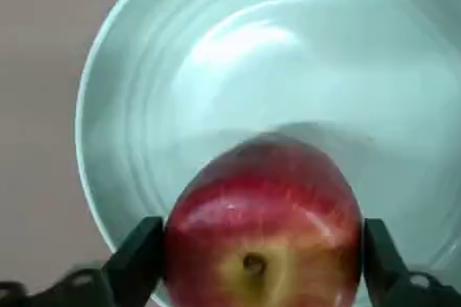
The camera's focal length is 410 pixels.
Which side of the fingers is the green plate at <306, 51> on, and how far over (centimetres)? Reply in plain English.
Answer:
I need to move sideways to line up with the green plate at <306, 51>, and the move is 1.7 centimetres right.
How much reach is still needed along the approach axis to get level with the green plate at <306, 51> (centimetres)? Reply in plain English.
Answer:
For the fingertips to be even with the green plate at <306, 51>, the arm must advance 3.7 centimetres.
Hey, is the red apple at <262, 255> within 4.6 centimetres of your fingertips right now? Reply YES or NO.
Answer:
YES.
